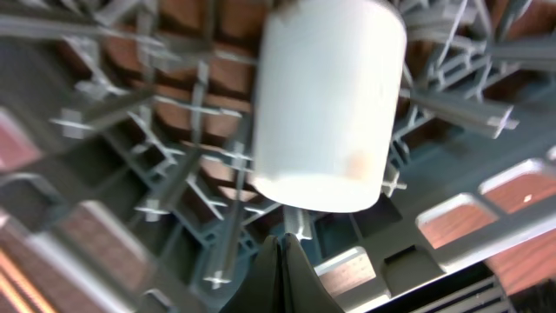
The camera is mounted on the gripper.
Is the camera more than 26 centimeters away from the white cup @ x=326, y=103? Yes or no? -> No.
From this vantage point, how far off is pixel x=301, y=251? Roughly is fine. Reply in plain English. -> Its depth is about 8 centimeters.
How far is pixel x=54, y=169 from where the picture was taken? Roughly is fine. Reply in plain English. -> That's 16 centimeters.
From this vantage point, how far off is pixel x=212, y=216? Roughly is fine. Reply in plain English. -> The depth is 24 centimeters.
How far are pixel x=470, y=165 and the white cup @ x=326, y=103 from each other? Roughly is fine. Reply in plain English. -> The distance is about 13 centimeters.
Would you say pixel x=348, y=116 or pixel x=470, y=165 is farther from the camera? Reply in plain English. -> Looks like pixel x=470, y=165.
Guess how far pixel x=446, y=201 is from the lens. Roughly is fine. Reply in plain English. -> It's 17 centimeters away.
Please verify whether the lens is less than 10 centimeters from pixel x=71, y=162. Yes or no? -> No.
